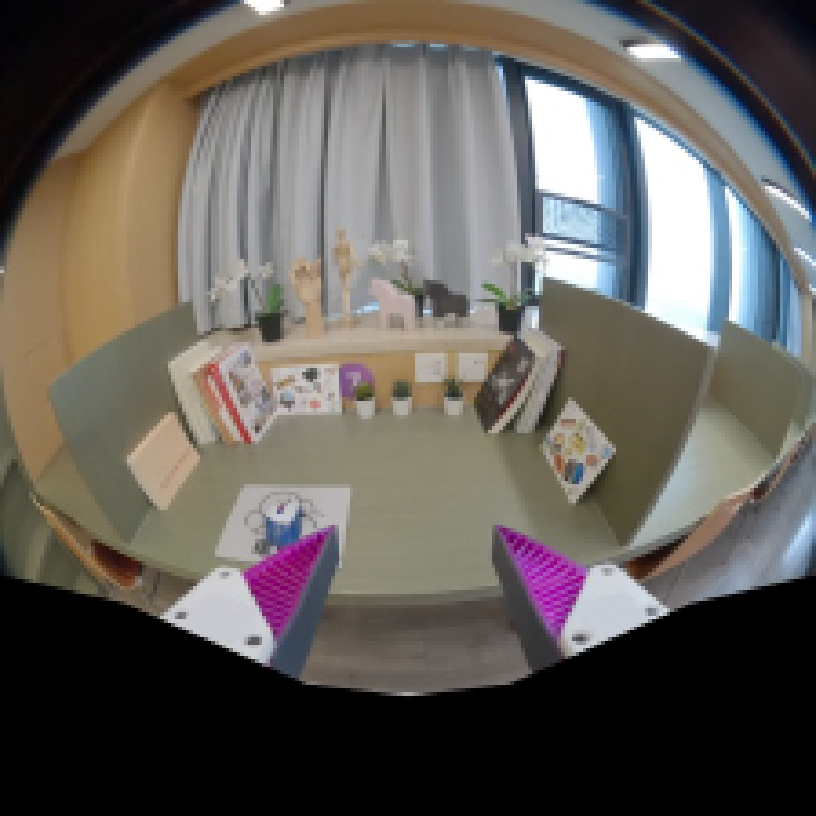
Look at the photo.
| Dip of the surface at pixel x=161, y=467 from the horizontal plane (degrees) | 75 |
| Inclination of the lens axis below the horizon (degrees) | 29 |
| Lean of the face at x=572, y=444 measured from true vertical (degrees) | 21 |
